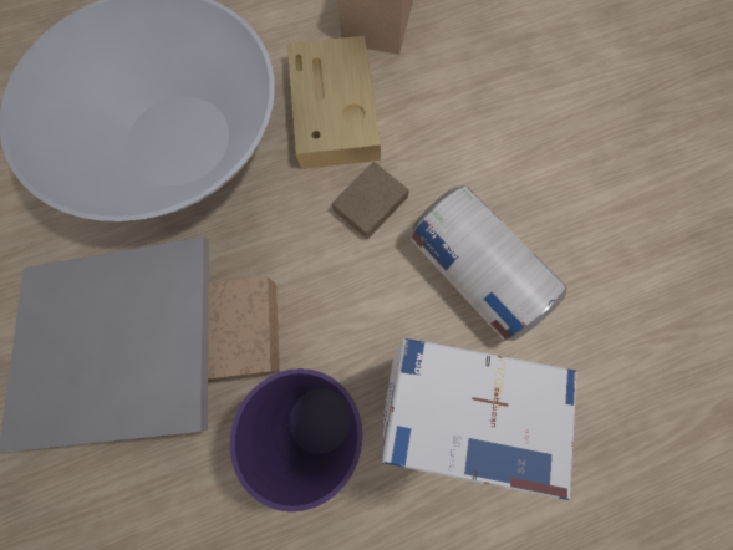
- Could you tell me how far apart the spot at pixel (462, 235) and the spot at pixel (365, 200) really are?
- 102mm.
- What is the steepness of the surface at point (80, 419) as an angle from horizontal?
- 11°.
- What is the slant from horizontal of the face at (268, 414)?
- 83°.
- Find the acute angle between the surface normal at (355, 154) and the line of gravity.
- 90°.
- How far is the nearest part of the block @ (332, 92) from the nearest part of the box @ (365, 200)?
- 10mm.
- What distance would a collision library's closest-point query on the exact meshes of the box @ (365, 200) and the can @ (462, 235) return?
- 31mm.
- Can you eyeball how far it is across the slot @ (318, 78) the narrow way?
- 8mm.
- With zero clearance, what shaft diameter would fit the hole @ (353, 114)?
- 22mm.
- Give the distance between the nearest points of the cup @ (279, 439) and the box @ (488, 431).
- 13mm.
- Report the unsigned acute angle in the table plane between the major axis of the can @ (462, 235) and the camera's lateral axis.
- 50°.
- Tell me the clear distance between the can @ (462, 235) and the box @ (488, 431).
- 33mm.
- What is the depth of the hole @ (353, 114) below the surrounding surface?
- 5mm.
